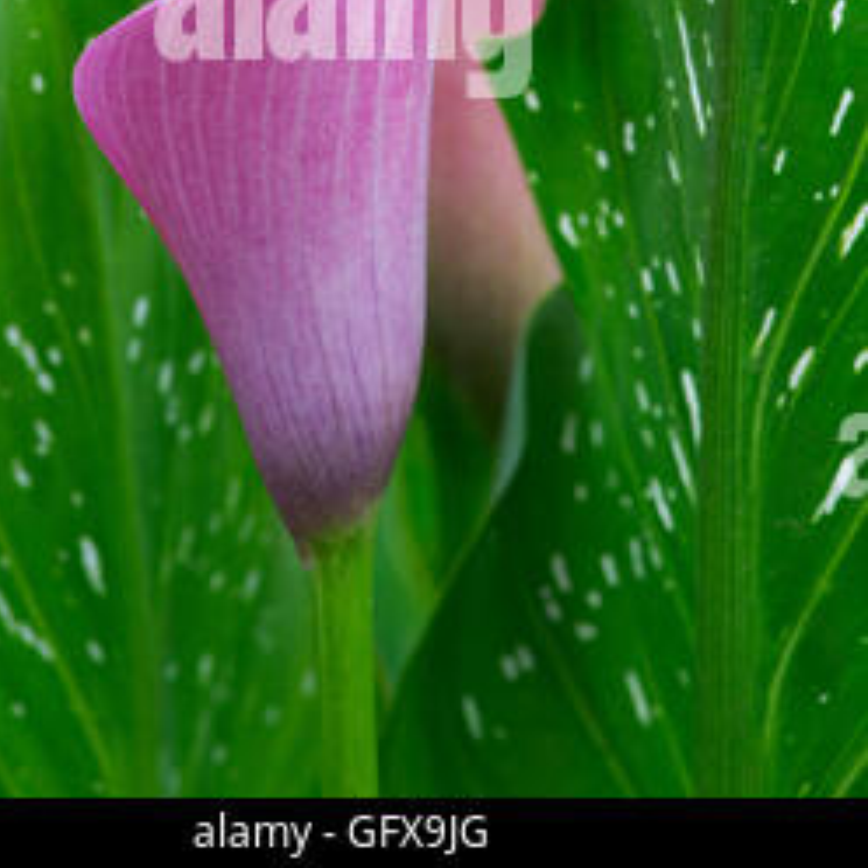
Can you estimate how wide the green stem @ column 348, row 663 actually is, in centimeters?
0.7
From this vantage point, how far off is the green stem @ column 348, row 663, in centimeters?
45.9
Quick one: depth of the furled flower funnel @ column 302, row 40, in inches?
16.2
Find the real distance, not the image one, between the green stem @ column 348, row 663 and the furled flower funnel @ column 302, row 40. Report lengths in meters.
0.092
